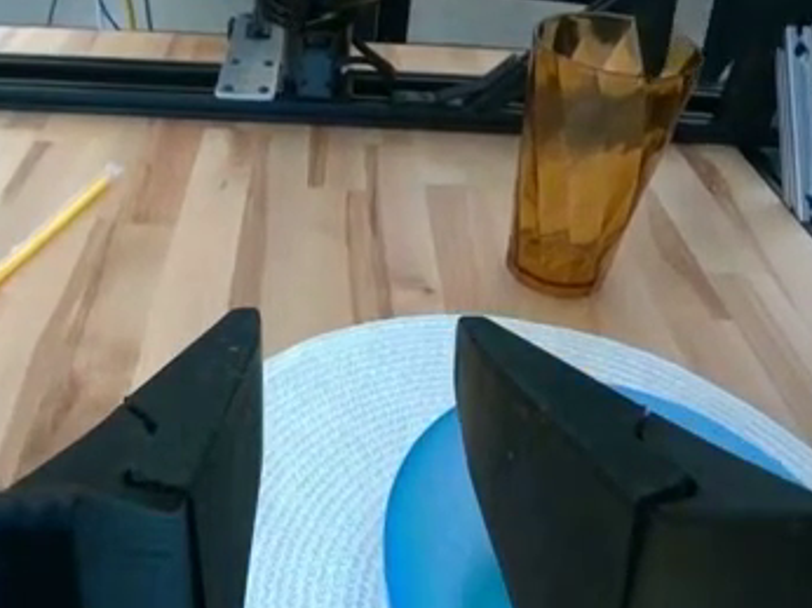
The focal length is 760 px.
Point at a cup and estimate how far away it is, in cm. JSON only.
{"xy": [604, 109], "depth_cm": 40.1}
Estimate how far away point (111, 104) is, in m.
0.640
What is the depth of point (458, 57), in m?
0.747
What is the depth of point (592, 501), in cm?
6.8
